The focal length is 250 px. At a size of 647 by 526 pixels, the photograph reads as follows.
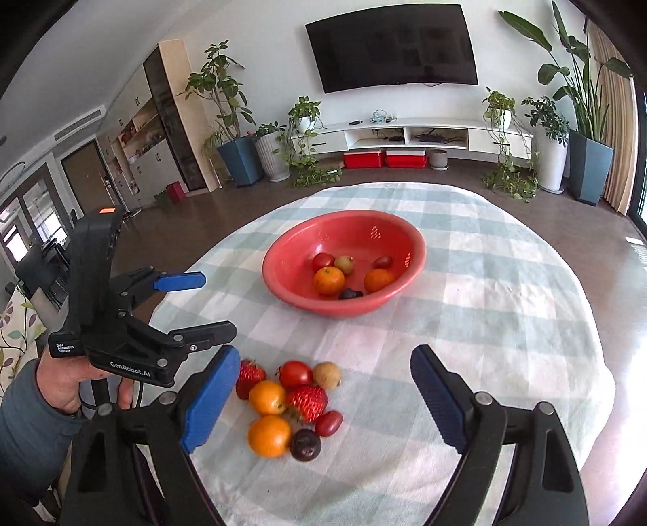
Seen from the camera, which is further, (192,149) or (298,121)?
(192,149)

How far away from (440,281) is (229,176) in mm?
3161

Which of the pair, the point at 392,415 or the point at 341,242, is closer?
the point at 392,415

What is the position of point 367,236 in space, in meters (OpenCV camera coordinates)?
(0.063, -0.066, 0.355)

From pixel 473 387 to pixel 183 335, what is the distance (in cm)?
24.8

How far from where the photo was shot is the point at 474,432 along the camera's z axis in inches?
2.20

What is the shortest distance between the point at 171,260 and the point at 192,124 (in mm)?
1913

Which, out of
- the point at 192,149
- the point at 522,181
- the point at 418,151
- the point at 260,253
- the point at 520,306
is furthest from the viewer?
the point at 192,149

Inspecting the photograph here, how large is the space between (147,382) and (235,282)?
0.869ft

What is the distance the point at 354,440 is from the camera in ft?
0.590

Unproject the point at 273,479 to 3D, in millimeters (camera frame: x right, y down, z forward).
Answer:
(-44, 172, 161)

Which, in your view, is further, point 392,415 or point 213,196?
point 213,196

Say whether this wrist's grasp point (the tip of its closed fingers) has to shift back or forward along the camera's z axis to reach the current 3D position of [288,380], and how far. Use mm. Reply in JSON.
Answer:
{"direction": "forward", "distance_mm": 85}

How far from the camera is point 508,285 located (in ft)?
0.836

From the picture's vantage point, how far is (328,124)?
79.33 inches

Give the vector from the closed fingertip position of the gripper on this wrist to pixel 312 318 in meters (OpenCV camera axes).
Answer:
(-0.015, 0.008, 0.166)

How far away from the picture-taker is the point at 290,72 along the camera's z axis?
1.710 m

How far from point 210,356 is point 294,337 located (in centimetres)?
11.3

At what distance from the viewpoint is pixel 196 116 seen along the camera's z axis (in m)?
2.291

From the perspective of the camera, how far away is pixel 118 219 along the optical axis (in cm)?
16.1

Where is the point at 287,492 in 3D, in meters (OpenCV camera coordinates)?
(-0.031, 0.177, 0.150)

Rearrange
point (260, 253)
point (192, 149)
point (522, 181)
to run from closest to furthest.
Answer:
point (260, 253) → point (522, 181) → point (192, 149)

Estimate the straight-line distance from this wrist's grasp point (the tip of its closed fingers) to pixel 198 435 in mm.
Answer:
80

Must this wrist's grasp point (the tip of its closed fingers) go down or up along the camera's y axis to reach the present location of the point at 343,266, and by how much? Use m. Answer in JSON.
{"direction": "up", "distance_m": 0.056}

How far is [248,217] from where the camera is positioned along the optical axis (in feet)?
6.081

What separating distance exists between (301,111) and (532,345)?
2.263m

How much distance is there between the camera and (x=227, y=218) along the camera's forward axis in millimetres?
1980
